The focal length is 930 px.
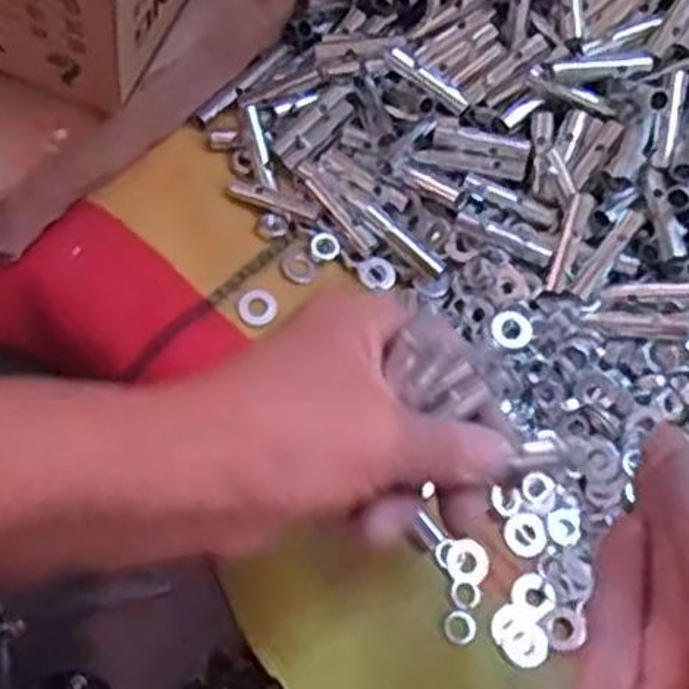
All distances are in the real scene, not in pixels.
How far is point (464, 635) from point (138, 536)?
149 mm

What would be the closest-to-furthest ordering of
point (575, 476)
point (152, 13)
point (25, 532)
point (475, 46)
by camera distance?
point (25, 532), point (152, 13), point (575, 476), point (475, 46)

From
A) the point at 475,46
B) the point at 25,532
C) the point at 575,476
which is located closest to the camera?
the point at 25,532

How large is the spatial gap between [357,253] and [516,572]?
15.3 centimetres

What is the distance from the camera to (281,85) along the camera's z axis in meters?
0.446

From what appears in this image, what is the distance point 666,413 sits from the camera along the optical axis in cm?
40.0

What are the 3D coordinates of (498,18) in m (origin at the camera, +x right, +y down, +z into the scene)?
(0.074, -0.157, 0.445)

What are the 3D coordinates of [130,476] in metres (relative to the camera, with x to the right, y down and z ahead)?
(-0.061, 0.037, 0.263)

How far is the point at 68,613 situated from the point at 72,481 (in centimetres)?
25.1

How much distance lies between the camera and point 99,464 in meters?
0.260

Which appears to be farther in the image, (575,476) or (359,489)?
(575,476)

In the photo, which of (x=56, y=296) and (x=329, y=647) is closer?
(x=329, y=647)

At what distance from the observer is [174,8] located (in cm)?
39.0

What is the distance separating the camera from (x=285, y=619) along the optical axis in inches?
14.54

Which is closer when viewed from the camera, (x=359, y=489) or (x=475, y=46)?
(x=359, y=489)

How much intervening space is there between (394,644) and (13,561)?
158 millimetres

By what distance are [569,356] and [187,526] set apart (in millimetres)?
196

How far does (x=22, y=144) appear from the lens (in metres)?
0.366

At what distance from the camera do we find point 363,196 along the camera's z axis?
43.3 cm

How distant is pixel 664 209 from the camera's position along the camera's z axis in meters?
0.408

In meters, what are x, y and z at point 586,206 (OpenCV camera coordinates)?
(0.105, -0.061, 0.411)

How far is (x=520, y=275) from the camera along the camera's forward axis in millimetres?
416

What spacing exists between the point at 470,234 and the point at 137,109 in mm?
159
